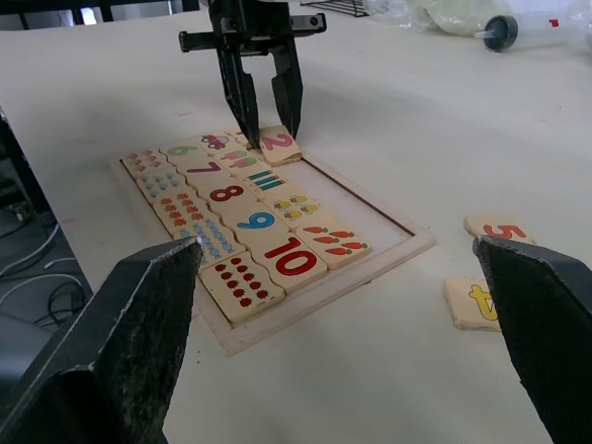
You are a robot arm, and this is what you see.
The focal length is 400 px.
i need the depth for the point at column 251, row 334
It's about 16.9 centimeters away.
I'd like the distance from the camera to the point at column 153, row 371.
7.1 centimeters from the camera.
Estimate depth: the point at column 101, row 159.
Depth: 30.5 centimeters.
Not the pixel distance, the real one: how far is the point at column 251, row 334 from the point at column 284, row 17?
I'd say 22.0 centimeters.
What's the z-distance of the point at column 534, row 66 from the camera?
It's about 50.6 centimeters away.
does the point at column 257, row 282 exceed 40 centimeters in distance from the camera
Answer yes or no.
No.
